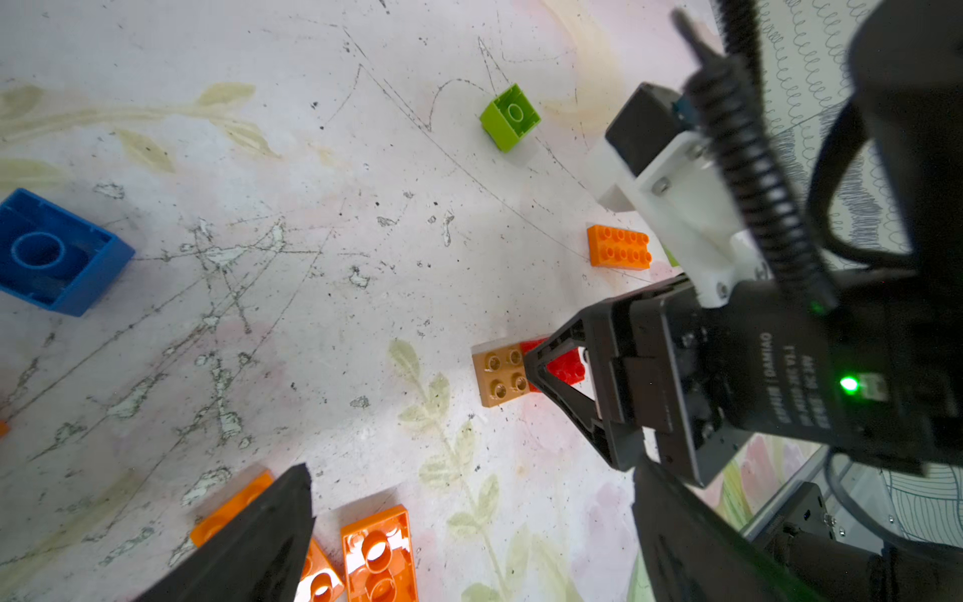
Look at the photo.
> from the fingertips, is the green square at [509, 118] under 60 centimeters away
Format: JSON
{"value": true}
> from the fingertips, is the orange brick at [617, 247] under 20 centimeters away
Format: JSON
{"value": false}
